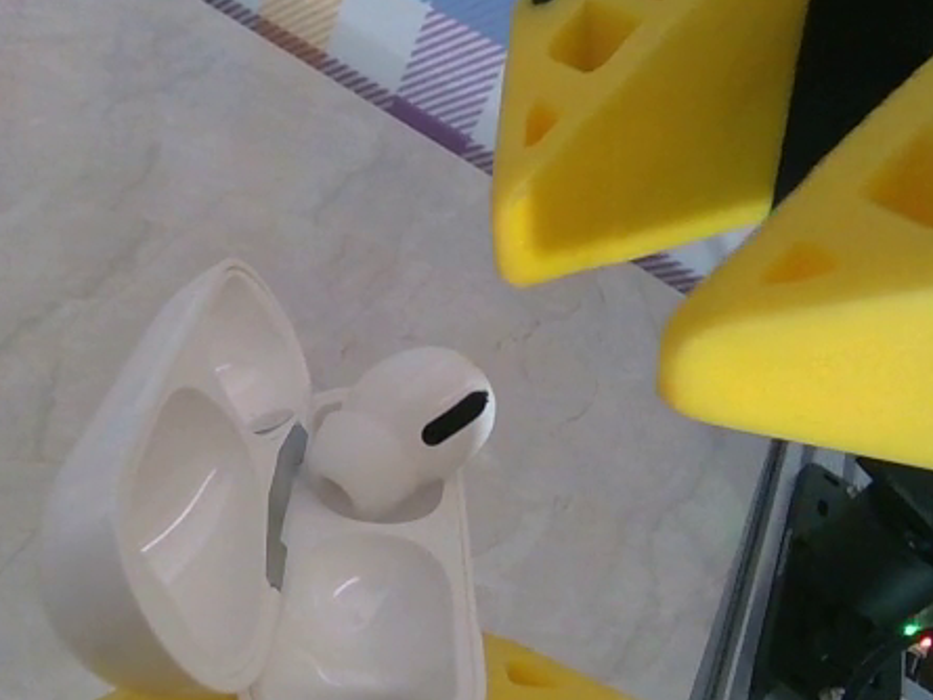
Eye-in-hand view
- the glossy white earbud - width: 0.8 inches
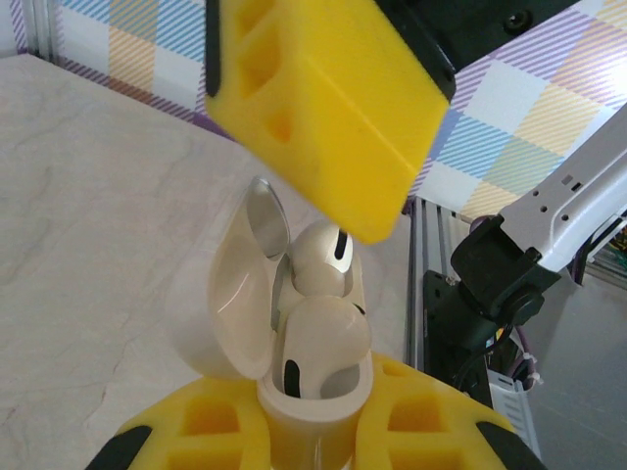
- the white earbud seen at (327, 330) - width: 0.6 inches
